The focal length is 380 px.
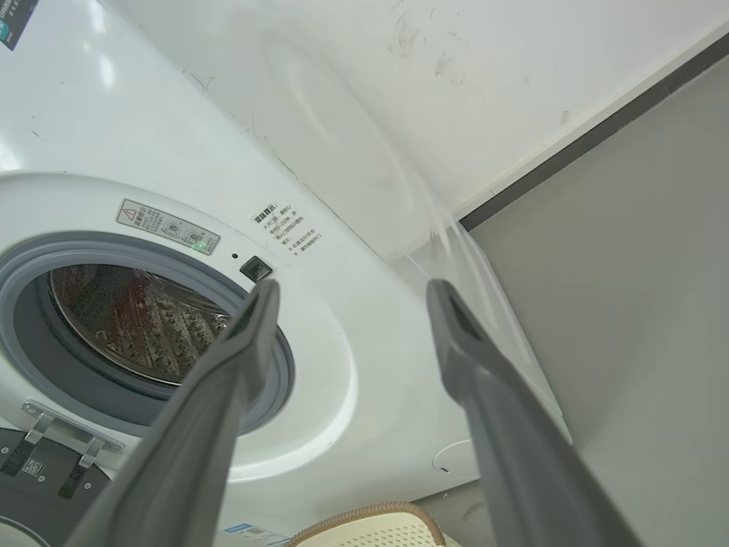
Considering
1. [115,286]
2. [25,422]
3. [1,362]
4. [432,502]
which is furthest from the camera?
[115,286]

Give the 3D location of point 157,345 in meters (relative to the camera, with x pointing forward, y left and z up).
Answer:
(0.734, 0.418, -0.145)

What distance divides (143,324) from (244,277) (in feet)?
1.732

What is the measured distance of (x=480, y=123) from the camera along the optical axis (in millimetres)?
831

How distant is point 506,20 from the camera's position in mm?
713

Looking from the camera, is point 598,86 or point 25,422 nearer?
point 25,422

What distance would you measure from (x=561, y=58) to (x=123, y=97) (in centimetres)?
81.7

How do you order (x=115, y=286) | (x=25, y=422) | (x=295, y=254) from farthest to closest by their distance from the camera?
(x=115, y=286) → (x=25, y=422) → (x=295, y=254)

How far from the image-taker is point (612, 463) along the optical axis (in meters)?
0.480

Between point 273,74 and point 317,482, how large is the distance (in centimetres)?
53.9

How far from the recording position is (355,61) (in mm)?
763

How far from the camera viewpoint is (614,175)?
764 mm

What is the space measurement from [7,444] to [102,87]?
19.13 inches

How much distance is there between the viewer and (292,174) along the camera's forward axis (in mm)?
268

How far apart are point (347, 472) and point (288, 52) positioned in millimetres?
583

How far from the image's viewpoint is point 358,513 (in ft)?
1.655

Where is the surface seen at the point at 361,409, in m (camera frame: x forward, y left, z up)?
(0.436, 0.004, -0.158)

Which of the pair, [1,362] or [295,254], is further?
[1,362]

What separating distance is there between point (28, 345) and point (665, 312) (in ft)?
2.773

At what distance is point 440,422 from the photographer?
45.6 cm

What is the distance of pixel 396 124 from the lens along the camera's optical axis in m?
0.837

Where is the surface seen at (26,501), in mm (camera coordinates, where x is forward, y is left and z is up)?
(432, 423, -288)

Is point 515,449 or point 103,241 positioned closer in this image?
point 515,449
